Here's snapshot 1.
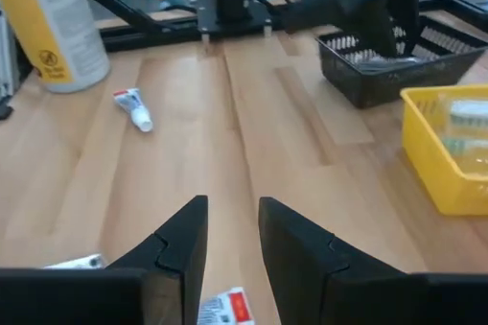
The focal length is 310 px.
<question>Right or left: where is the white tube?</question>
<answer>Left.</answer>
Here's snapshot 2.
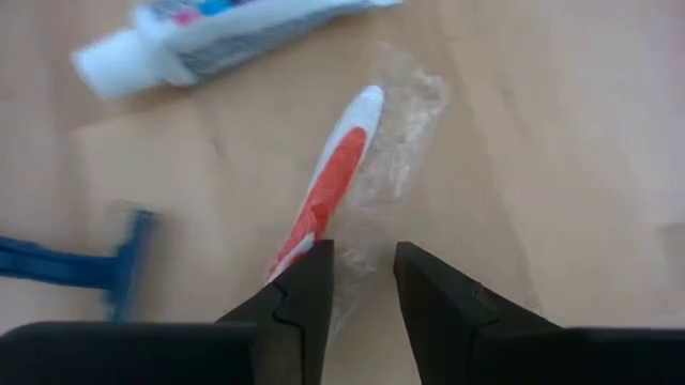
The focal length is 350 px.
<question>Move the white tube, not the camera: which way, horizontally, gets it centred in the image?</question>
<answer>Right.</answer>
